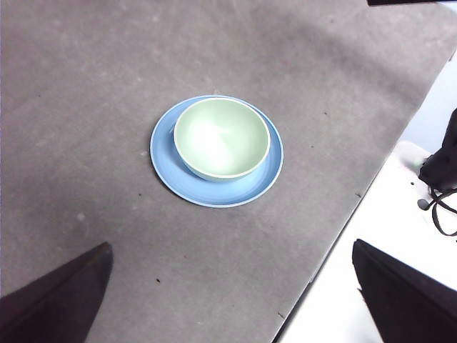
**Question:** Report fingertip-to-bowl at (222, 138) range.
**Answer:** 399 millimeters.

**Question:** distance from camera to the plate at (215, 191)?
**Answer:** 470 millimeters.

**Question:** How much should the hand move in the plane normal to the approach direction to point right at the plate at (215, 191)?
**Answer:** 28 millimeters left, 121 millimeters down.

